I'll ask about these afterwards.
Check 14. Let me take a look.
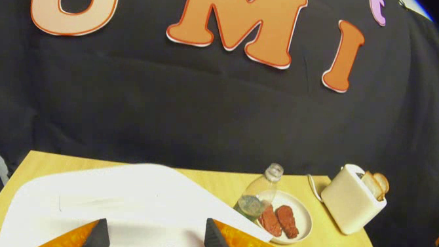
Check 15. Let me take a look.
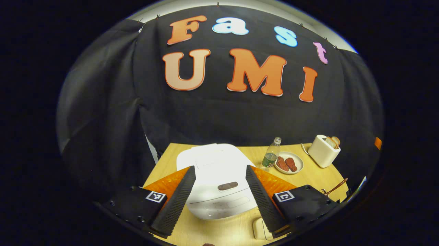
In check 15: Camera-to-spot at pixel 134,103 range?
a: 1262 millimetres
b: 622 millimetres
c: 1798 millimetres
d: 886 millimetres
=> b: 622 millimetres
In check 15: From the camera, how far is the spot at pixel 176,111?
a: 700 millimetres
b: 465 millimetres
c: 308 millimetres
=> a: 700 millimetres
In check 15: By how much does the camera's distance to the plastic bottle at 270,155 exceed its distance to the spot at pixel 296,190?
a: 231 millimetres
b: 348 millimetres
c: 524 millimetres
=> b: 348 millimetres
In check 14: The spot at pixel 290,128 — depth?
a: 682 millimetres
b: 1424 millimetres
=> a: 682 millimetres
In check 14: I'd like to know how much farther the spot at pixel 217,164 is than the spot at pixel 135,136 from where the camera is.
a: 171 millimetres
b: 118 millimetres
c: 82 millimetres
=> b: 118 millimetres
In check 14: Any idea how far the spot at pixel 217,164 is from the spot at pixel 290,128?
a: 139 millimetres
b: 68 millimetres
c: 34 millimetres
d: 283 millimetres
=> d: 283 millimetres
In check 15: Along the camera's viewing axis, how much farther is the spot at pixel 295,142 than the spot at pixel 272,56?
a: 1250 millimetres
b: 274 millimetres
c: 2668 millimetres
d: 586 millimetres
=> b: 274 millimetres
